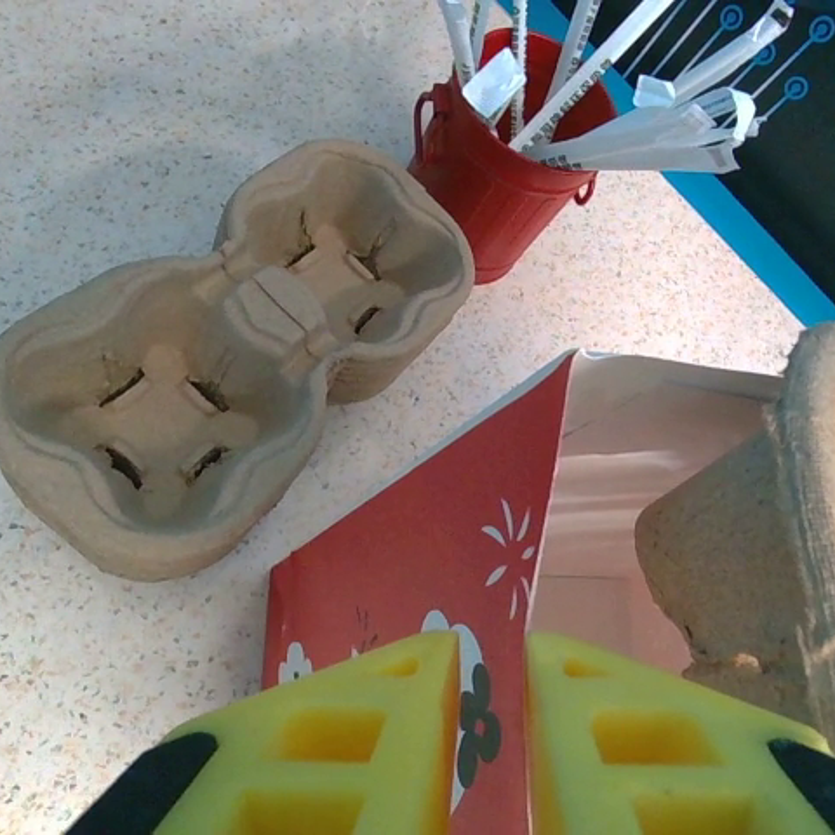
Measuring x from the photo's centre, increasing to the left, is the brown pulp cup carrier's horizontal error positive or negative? Positive
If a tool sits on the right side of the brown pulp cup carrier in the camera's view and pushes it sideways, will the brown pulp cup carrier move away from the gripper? Yes
